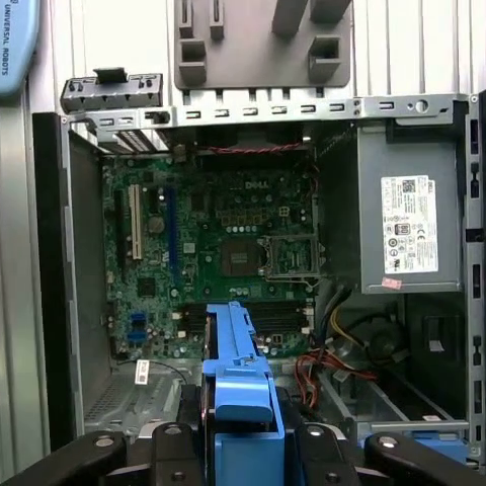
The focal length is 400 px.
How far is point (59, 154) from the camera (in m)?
0.318
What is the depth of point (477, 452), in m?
0.314
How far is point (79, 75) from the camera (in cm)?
48.6
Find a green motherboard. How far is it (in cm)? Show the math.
Position in the image: (201, 233)
Endpoints: (106, 258), (321, 256)
Apparent span = √((321 − 106)² + (258 − 256)²) = 215 px
Real span ≈ 24.9 cm
Depth = focal length × real span / apparent span = 400 × 24.9 / 215 = 46.3 cm
